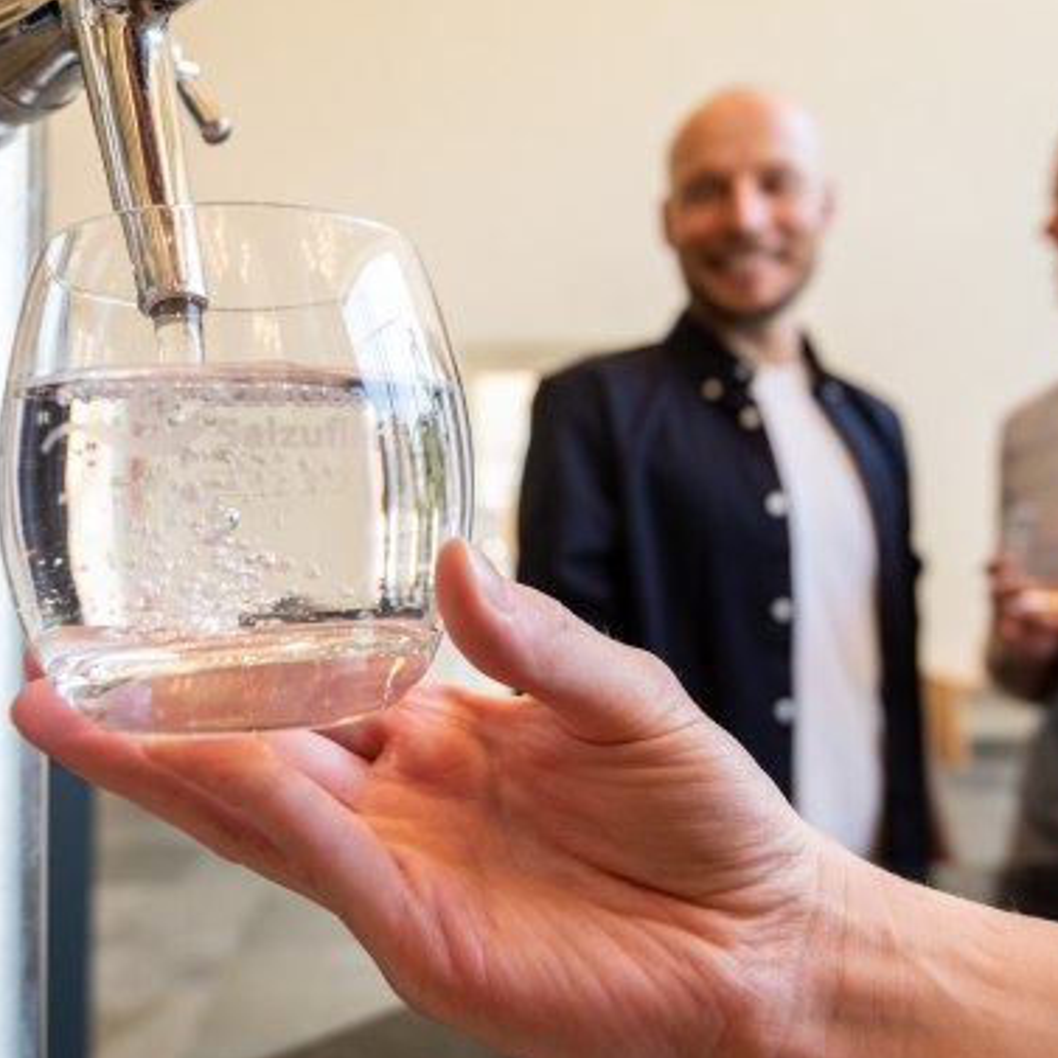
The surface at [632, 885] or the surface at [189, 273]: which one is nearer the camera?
The surface at [189, 273]
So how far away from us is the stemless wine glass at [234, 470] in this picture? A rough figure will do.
0.44 m
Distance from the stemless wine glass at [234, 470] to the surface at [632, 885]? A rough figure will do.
0.16 m
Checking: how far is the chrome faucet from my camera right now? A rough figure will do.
0.47 m
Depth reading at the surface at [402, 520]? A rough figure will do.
0.46 m
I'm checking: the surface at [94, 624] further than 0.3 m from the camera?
Yes
